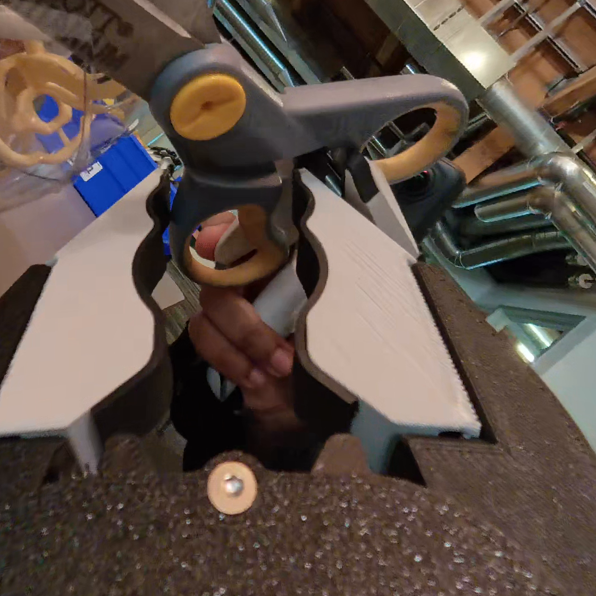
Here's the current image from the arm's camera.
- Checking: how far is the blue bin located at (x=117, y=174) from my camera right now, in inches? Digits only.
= 20.2
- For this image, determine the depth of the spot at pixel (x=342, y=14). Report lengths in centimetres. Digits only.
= 394.5
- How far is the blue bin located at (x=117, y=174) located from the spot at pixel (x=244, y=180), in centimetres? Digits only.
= 48.3
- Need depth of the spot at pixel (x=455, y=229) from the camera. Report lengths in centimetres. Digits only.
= 437.5
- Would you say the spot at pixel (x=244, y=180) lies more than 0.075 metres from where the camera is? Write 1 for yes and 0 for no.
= 1
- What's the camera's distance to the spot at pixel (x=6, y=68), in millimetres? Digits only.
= 70
